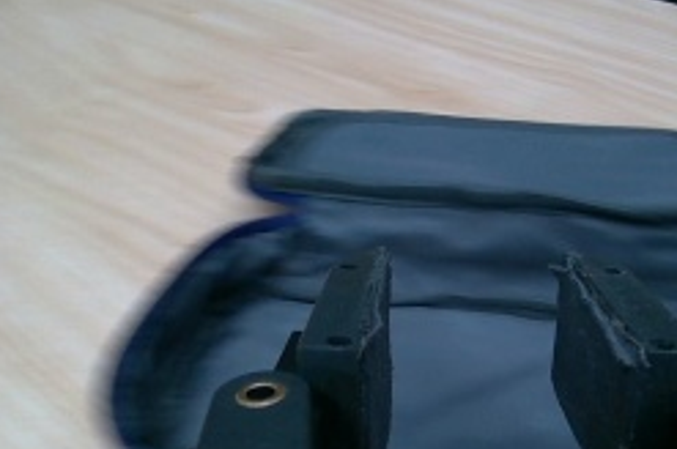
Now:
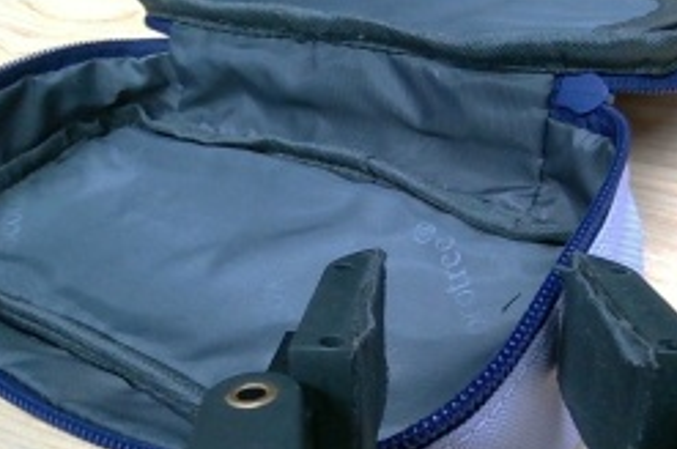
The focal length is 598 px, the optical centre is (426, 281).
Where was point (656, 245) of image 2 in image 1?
hidden
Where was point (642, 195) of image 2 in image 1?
hidden
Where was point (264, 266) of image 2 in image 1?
hidden
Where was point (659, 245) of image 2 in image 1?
hidden
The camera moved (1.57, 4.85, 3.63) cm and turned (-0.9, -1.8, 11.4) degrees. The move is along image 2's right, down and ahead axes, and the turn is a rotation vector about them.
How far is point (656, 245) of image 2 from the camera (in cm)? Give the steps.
Match in image 1: hidden, so can't triangulate
Depth by eye ≈ 16.5 cm
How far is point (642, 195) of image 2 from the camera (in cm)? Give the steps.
Match in image 1: hidden, so can't triangulate
Depth by eye ≈ 17.7 cm
